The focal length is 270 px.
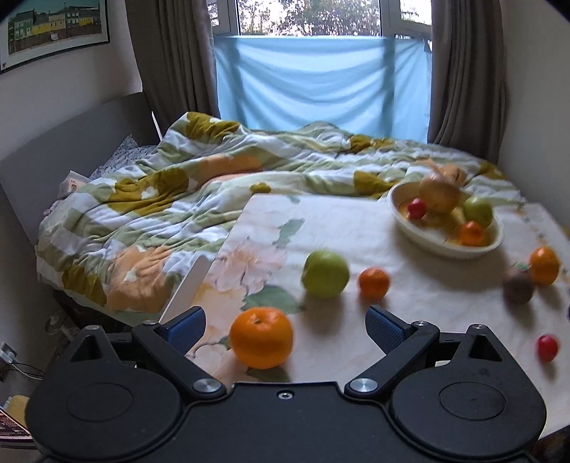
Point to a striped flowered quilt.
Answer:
[171, 199]

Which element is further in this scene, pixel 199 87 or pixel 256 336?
pixel 199 87

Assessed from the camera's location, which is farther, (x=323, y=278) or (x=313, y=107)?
(x=313, y=107)

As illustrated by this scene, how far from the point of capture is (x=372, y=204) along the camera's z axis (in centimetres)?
41.8

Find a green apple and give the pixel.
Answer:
(325,273)

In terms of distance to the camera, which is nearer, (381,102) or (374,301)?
(374,301)

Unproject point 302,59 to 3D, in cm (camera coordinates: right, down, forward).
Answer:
(9.8, -107.7, 122.9)

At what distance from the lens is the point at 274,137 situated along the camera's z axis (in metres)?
0.951

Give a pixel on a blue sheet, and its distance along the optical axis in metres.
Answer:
[321, 86], 1.315 metres

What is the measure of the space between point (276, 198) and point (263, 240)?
0.393 ft

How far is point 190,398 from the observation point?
58 millimetres

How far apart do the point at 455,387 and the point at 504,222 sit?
0.476 metres

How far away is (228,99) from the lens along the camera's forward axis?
144.3 cm

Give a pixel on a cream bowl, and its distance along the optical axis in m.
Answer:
(403, 228), 0.334 m

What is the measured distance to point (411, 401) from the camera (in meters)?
0.051

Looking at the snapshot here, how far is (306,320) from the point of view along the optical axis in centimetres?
26.1

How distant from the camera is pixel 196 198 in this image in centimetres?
86.7

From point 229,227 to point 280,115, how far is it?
1.056 metres

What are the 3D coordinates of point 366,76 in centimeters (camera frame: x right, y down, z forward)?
(46.0, -98.2, 122.8)

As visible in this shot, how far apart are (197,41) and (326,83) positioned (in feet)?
2.535

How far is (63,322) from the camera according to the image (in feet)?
2.495
